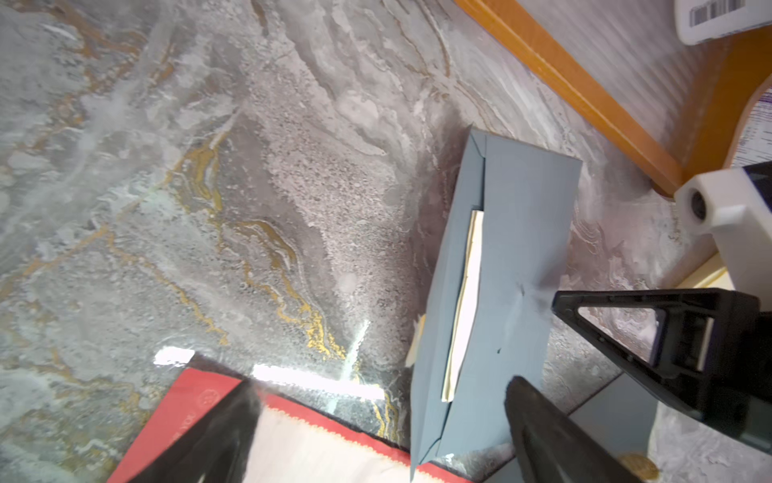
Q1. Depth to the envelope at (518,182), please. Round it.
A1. 19cm

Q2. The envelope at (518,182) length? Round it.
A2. 22cm

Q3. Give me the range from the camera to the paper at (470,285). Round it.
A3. 19cm

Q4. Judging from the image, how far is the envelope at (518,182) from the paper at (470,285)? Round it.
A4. 8cm

